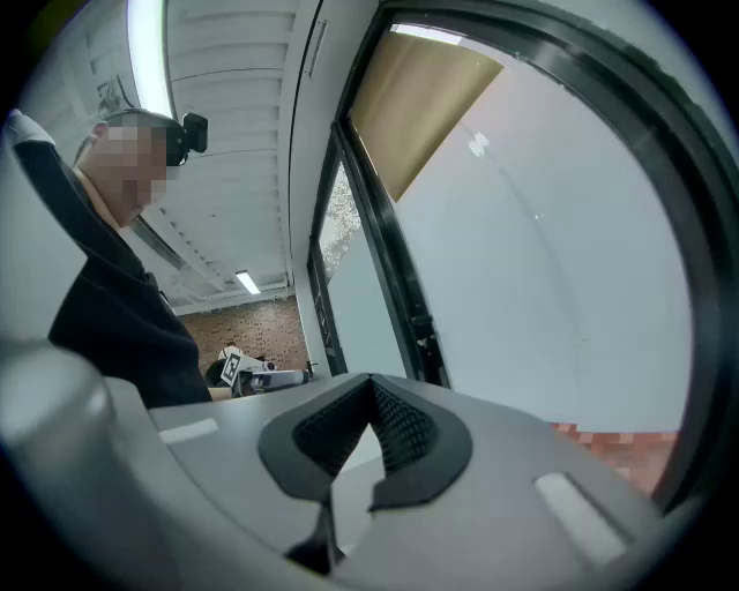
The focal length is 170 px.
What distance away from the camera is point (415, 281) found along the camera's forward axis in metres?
0.657

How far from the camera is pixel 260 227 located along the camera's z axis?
6.891 feet

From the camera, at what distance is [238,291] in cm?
315.7

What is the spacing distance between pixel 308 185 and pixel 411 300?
5.945 ft

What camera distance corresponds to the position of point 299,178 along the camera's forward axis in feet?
5.204

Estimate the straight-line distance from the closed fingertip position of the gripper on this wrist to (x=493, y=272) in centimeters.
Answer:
44.3

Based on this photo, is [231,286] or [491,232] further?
[231,286]

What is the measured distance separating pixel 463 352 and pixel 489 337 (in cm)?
11.1

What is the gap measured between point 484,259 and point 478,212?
0.124 metres

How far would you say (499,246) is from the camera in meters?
0.369

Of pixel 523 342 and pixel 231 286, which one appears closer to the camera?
pixel 523 342

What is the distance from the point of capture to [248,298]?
3.255m

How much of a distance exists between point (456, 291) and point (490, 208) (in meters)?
0.257

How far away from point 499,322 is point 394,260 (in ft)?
1.513

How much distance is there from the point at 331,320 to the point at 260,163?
192.8cm

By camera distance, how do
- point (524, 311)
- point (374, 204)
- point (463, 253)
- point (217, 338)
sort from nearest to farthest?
point (524, 311) < point (463, 253) < point (374, 204) < point (217, 338)

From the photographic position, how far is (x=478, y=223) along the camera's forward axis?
0.405 meters

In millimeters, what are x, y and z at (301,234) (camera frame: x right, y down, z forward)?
(-1027, -840, 2396)

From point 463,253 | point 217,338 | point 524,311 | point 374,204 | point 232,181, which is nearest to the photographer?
point 524,311

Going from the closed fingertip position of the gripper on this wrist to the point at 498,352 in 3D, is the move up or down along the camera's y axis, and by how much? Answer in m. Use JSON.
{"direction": "down", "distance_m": 0.115}

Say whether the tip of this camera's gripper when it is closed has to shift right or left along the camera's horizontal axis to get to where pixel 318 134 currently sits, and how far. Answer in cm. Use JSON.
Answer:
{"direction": "left", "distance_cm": 46.9}

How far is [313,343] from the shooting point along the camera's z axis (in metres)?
2.688

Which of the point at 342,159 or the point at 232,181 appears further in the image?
the point at 232,181

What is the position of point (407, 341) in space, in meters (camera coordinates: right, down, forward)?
(0.137, 0.191, 0.656)

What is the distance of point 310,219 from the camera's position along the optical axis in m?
2.185

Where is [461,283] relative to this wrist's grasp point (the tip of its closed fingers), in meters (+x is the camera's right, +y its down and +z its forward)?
(0.276, -0.079, 0.385)

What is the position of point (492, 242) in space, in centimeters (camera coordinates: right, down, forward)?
(30.6, -12.4, 38.3)
